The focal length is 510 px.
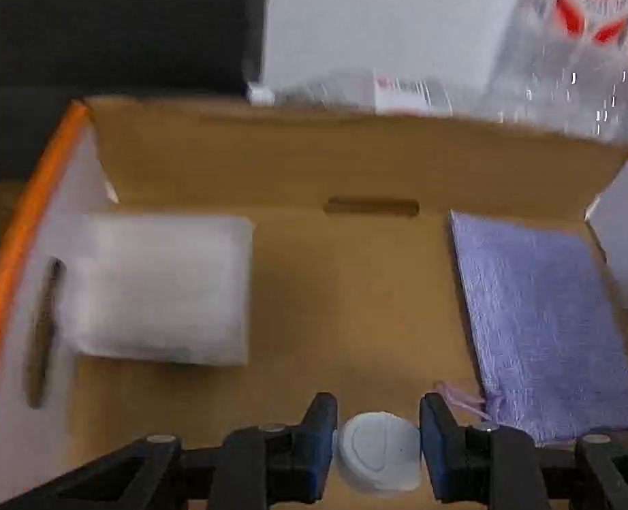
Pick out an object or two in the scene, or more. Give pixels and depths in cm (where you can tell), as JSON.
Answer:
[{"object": "purple cloth", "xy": [546, 319], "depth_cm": 26.3}, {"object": "small white round cap", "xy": [379, 451]}, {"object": "white foam pack", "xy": [157, 291], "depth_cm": 20.4}, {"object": "open cardboard box", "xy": [287, 156], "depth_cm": 27.4}]

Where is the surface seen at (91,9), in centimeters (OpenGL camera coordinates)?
(-12.2, 13.0, -22.9)

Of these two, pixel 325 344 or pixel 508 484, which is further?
pixel 325 344

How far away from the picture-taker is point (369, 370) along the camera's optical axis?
23.8 centimetres

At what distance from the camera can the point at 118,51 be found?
0.248 m

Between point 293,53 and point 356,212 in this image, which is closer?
point 356,212

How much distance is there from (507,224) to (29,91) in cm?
31.0

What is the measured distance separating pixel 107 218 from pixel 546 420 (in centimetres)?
23.2

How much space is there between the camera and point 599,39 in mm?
281

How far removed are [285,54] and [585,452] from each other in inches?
14.95

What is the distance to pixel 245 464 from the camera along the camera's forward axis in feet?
0.278

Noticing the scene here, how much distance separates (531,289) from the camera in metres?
0.276

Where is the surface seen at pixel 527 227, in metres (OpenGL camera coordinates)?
(0.141, 0.019, -0.316)

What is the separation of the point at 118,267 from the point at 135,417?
0.213 feet

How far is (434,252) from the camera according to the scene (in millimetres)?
291

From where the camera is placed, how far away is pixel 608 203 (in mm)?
290

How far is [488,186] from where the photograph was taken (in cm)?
29.8

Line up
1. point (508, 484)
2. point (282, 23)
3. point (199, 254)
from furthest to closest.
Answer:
1. point (282, 23)
2. point (199, 254)
3. point (508, 484)
